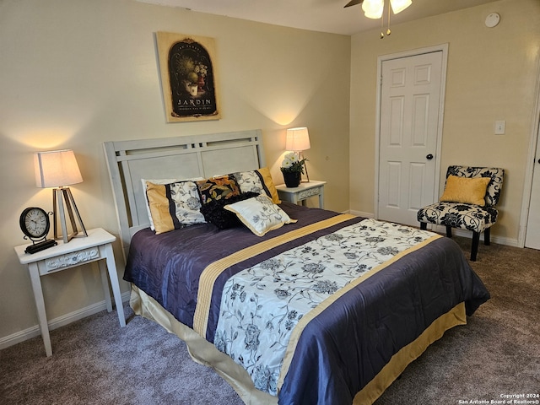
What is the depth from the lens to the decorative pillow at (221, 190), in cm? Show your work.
Edge pixels: (198, 193), (238, 184)
Real size parallel to the image plane: about 33.9 cm
Apparent size = sqrt((238 - 198)^2 + (193 - 184)^2) = 41 px
Focal length: about 340 px
Distance from the camera = focal length * real size / apparent size = 340 * 33.9 / 41 = 281.1 cm
